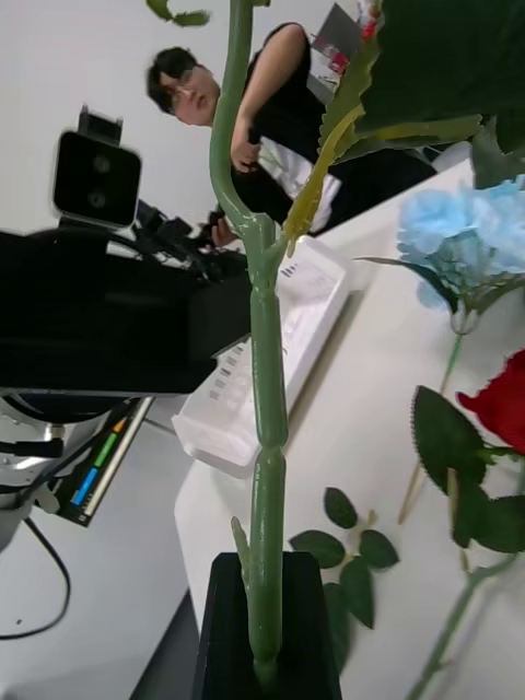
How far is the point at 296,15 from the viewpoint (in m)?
2.031

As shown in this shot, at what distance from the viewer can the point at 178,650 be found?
217.7 centimetres

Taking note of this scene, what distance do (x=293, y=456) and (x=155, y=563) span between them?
2.178 metres

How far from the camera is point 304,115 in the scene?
4.474 feet

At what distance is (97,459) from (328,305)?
157.4cm

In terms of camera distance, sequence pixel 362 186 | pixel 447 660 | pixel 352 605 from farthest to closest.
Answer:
pixel 362 186 > pixel 352 605 > pixel 447 660

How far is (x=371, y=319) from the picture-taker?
0.573 m

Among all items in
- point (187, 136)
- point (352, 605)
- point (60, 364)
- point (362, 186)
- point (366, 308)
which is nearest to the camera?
point (60, 364)

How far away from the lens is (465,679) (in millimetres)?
248

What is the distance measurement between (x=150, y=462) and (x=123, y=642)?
103.5 cm

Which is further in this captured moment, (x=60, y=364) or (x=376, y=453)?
(x=376, y=453)

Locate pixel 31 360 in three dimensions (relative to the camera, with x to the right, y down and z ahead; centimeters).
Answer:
(-8.6, 0.3, 16.2)

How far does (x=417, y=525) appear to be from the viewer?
0.334 metres

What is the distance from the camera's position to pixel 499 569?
0.855ft

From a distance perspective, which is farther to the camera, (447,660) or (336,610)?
(336,610)

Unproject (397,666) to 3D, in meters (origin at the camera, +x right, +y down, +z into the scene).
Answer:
(0.096, 0.215, 0.289)

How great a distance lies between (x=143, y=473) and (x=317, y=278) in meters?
1.913

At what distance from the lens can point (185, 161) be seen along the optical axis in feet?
6.754

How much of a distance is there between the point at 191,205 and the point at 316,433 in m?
1.804

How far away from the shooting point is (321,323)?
62.7 cm

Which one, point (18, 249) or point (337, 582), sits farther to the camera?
point (337, 582)

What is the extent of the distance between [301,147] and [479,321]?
1211 millimetres

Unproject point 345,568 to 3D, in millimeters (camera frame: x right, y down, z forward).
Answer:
(77, 190, 374)
